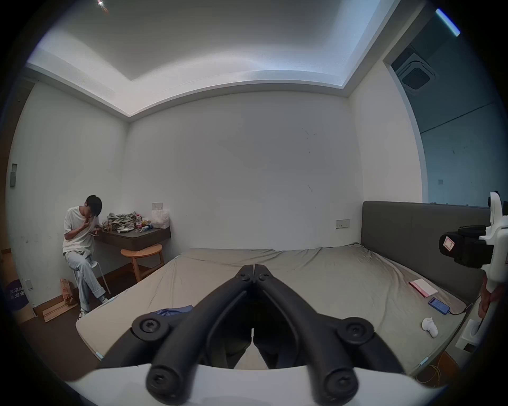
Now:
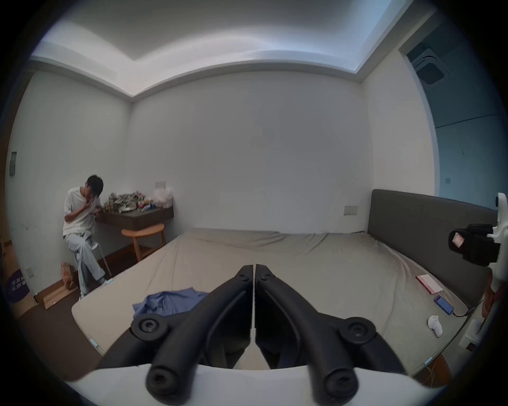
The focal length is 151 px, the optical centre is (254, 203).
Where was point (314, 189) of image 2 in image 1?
[305, 206]
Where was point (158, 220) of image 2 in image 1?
[156, 240]
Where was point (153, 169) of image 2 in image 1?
[149, 190]
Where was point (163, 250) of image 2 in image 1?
[162, 270]
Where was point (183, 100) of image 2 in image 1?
[177, 123]
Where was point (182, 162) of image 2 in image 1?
[178, 184]
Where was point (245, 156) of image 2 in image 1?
[238, 177]
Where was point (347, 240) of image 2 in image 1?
[340, 253]
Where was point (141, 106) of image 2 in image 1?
[138, 126]
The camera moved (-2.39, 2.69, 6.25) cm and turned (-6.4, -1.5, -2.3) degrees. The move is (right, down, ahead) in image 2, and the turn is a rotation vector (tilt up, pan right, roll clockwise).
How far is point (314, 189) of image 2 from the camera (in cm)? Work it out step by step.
In image 1: (305, 206)
Lens distortion: small
Without the rotation = (305, 206) rotated by (6.4, 1.5, 2.3) degrees = (310, 191)
Parallax in x = 310 − 314 = -4 px, too small to triangulate
Estimated depth ≈ 142.4 cm
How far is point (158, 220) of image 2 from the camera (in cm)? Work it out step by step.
In image 1: (156, 240)
Lens distortion: too large to triangulate
Estimated depth ≈ 136.0 cm
